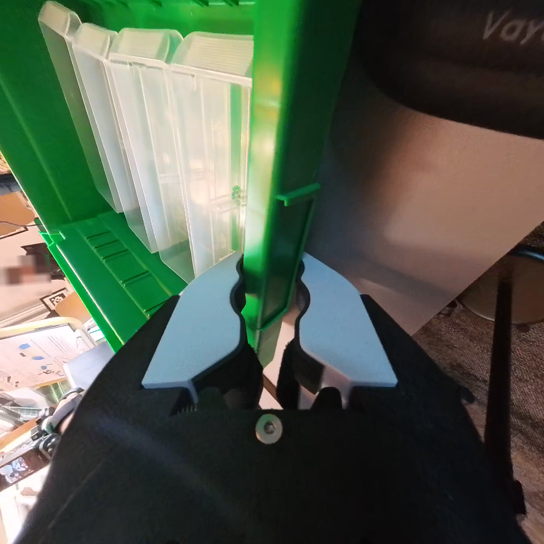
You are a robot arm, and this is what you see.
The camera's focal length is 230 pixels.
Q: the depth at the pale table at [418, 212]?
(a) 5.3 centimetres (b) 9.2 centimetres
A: b
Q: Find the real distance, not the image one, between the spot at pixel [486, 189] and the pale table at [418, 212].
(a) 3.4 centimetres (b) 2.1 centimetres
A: b
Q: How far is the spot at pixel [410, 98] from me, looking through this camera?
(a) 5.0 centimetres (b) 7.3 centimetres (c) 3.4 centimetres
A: b
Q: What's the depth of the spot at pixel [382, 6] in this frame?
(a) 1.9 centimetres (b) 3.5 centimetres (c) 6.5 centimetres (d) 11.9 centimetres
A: c
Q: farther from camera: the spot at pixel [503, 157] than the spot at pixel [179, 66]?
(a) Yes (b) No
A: b
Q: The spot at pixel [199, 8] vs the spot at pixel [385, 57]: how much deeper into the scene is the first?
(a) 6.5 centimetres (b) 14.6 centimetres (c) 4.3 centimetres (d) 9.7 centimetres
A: c
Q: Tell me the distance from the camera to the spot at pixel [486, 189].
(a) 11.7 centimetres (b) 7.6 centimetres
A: b
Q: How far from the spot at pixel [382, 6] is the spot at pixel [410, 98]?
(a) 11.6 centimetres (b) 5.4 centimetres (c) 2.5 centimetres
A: c
